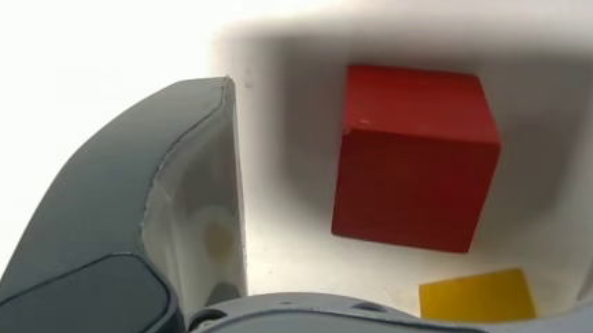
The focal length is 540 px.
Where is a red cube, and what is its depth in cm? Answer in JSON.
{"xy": [415, 158], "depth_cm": 14.5}
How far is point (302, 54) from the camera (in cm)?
17.7
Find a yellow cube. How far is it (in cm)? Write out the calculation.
Pixel: (479, 293)
Edges: (419, 305), (529, 293)
Apparent span = sqrt((529 - 419)^2 + (305 - 293)^2) = 111 px
Actual span ≈ 4.1 cm
Depth = focal length * actual span / apparent span = 540 * 4.1 / 111 = 19.9 cm
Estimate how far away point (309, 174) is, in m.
0.20
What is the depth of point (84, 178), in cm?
9.0
